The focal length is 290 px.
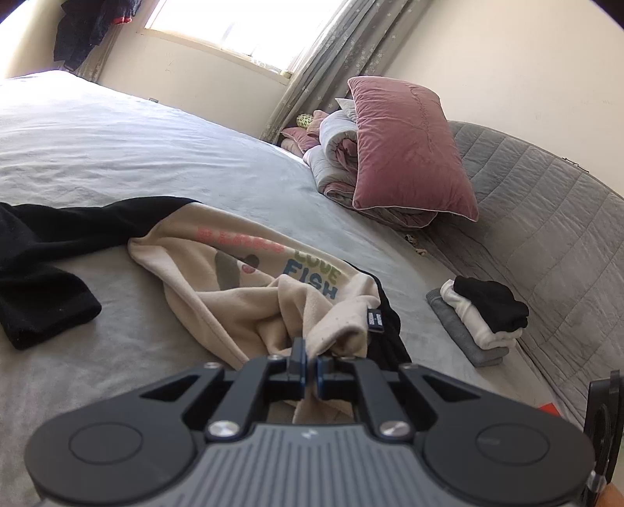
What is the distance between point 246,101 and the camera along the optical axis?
2.004m

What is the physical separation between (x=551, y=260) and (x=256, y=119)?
2.223 meters

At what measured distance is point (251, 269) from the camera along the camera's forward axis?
0.966 feet

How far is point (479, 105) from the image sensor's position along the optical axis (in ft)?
3.805

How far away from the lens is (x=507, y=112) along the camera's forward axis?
3.301ft

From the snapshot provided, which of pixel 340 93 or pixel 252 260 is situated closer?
pixel 252 260

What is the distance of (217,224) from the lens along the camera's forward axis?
335mm

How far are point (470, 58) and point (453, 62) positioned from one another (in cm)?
14.3

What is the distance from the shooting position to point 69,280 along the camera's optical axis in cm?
17.3

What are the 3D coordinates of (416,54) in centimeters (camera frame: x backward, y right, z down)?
(-171.6, 85.3, -175.7)

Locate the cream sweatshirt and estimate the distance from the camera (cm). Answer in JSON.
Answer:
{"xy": [249, 296], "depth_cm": 25.6}

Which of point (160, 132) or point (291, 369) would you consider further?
point (160, 132)

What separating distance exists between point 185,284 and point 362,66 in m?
2.491

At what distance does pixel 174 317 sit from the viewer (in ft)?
0.758

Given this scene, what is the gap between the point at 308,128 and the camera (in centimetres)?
168.4

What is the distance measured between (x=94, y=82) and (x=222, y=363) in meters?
2.582

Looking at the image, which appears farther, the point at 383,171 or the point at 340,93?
the point at 340,93

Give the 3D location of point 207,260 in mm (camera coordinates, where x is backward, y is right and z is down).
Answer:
(-295, -108, -16)
